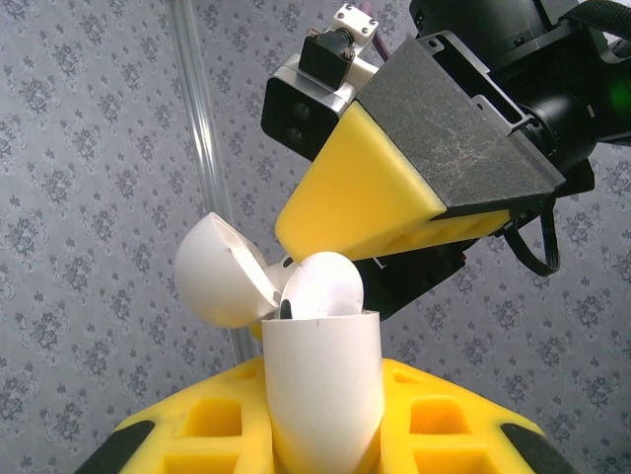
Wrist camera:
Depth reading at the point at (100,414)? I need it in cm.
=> 56.9 cm
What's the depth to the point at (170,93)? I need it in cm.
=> 75.8 cm
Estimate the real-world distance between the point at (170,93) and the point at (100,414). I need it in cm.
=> 57.8 cm
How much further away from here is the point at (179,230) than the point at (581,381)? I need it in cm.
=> 13.9 cm
